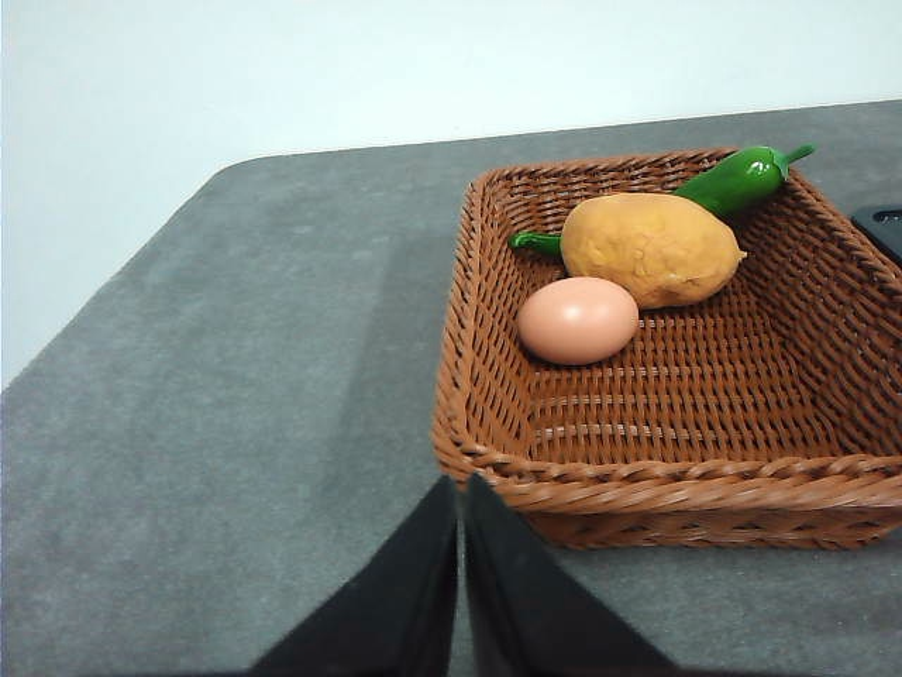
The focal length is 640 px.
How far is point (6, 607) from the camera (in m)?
0.249
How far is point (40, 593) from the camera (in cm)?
25.3
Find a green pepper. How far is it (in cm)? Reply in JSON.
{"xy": [736, 178], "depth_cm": 36.8}
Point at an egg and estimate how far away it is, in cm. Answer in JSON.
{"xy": [577, 319], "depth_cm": 30.3}
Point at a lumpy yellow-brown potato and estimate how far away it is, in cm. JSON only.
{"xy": [651, 250], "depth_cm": 32.6}
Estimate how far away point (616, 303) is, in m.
0.309
